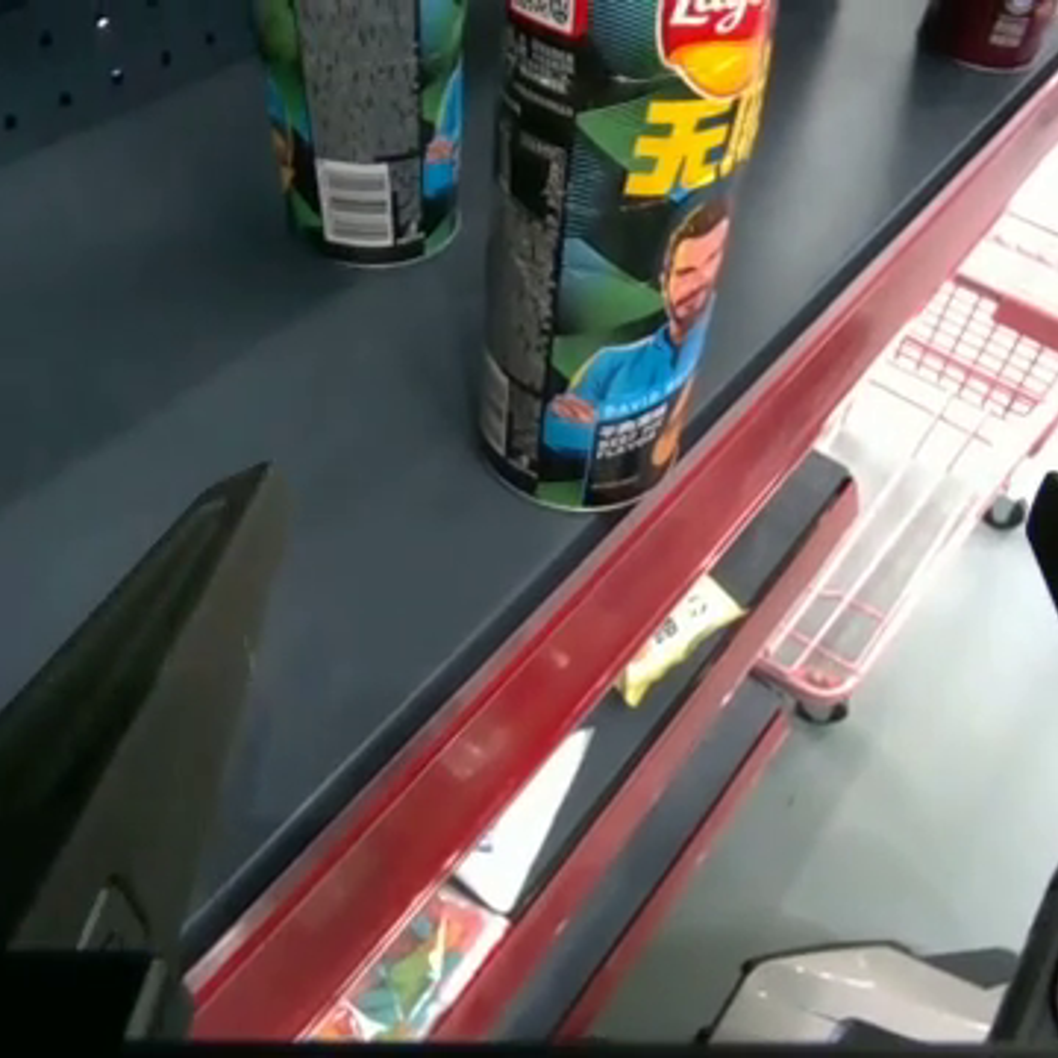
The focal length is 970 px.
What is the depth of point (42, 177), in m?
0.378
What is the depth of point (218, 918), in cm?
22.1
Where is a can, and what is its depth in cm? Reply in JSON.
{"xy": [630, 113], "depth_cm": 19.9}
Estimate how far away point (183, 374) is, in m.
0.322
